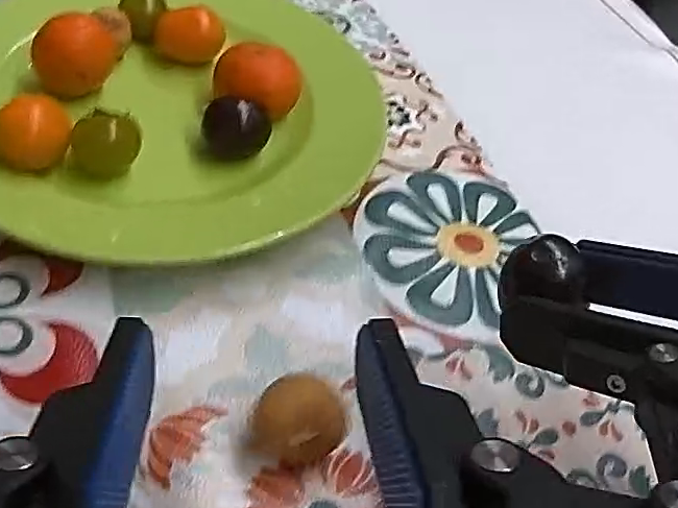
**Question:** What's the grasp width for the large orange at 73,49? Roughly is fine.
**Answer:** Roughly 39 mm.

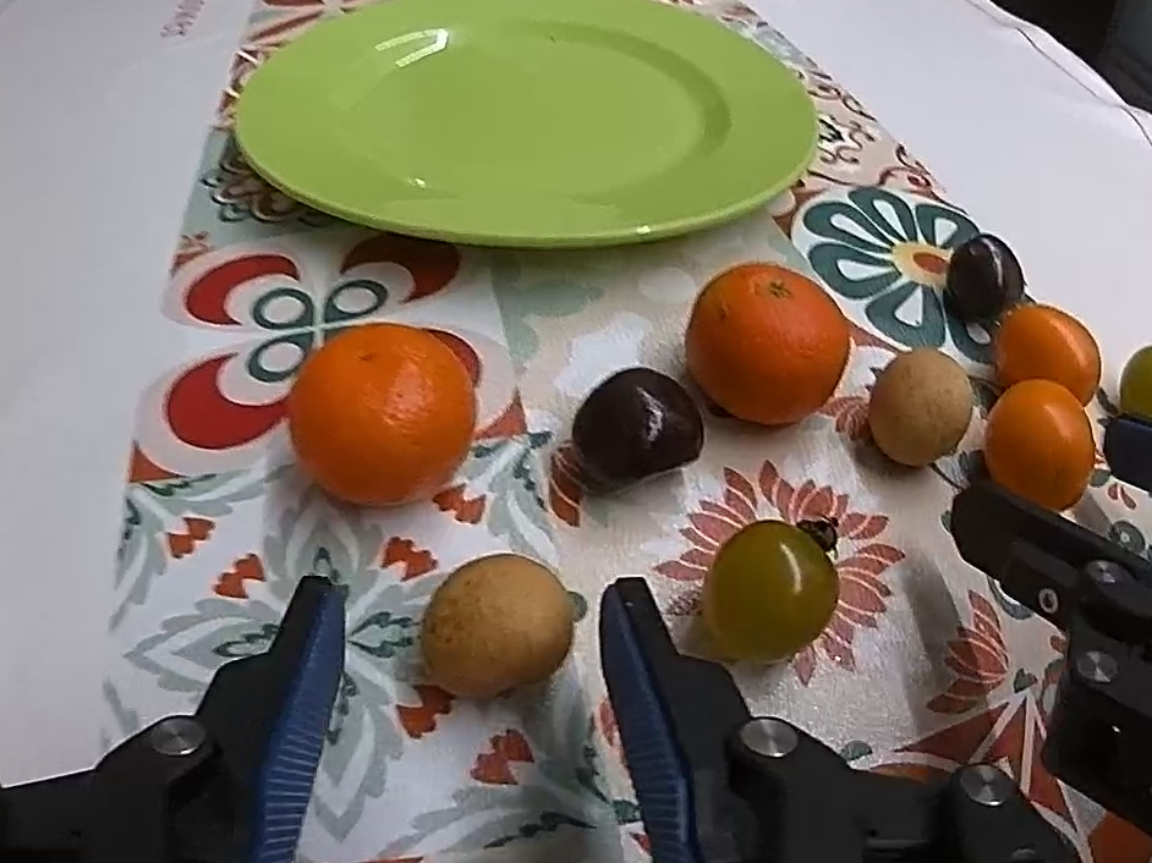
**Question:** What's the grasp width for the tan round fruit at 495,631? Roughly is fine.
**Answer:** Roughly 27 mm.

